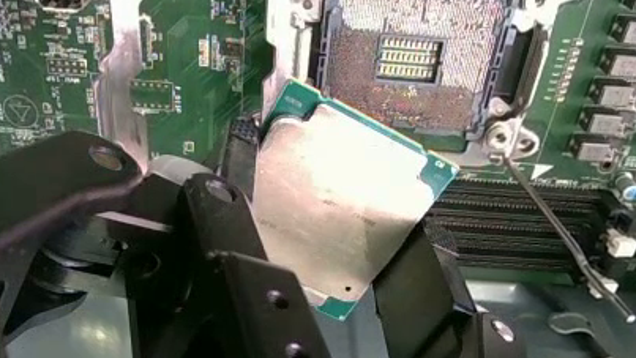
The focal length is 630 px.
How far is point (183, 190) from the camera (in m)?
0.116
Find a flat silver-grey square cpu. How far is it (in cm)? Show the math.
Location: (336, 182)
Edge pixels: (262, 140), (399, 246)
Span in the image = sqrt((399 - 262)^2 + (246 - 140)^2) = 173 px
Real span: about 4.3 cm
Depth = focal length * real span / span in the image = 630 * 4.3 / 173 = 15.7 cm
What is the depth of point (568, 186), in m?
0.230
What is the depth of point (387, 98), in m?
0.210
